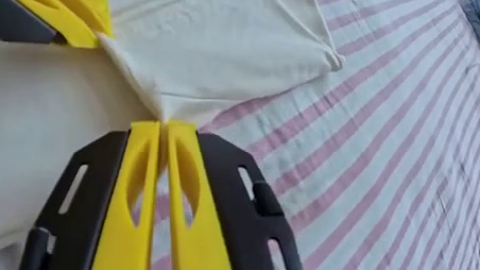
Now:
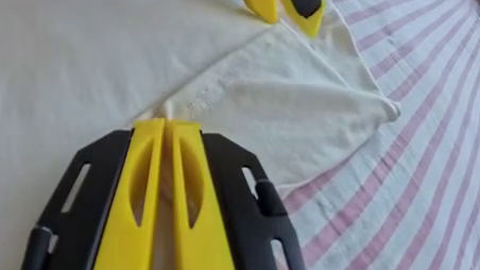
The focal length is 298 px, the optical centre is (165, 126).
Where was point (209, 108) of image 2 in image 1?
[169, 28]
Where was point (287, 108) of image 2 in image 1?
[238, 37]
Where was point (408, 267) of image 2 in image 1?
[340, 194]
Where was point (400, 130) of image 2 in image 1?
[347, 77]
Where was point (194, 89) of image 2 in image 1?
[158, 11]
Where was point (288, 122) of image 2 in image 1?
[238, 48]
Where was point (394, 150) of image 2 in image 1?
[338, 92]
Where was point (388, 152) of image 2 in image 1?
[331, 92]
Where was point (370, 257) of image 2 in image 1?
[302, 175]
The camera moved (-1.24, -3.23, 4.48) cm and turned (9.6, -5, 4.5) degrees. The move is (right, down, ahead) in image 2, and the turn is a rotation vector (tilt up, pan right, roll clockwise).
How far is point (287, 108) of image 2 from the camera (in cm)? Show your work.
Same point in image 1: (238, 37)
Lens distortion: too large to triangulate
Estimated depth ≈ 25.2 cm
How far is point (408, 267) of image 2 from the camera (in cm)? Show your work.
Same point in image 1: (340, 194)
Lens distortion: too large to triangulate
Estimated depth ≈ 21.2 cm
